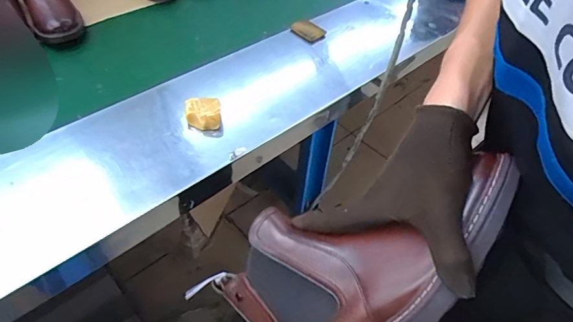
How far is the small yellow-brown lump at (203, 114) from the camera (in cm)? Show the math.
Endpoints: (185, 114), (220, 114)
True span ~ 5.9 cm
Span in pixels = 220 - 185 = 35 px
Focal length ~ 400 px
Distance from the camera = focal length * true span / span in pixels = 400 * 5.9 / 35 = 67.4 cm
